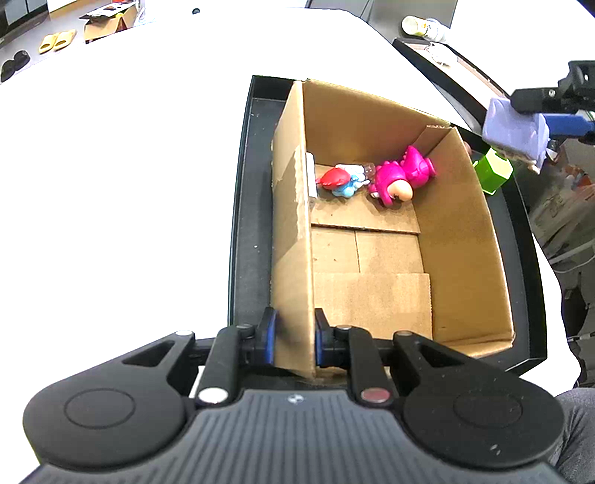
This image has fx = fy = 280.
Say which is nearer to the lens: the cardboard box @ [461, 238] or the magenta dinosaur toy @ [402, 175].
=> cardboard box
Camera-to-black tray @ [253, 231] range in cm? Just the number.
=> 23.6
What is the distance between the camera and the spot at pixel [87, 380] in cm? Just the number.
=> 5.3
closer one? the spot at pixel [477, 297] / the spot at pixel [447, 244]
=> spot at pixel [477, 297]
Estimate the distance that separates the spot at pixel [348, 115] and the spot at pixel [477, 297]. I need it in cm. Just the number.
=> 18.2
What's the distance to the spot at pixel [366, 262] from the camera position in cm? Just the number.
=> 24.3
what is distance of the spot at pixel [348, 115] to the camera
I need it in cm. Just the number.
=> 21.2
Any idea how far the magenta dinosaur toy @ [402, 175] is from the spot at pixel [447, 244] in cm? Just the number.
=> 7.6
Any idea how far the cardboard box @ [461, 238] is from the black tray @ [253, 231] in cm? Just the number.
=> 17.9
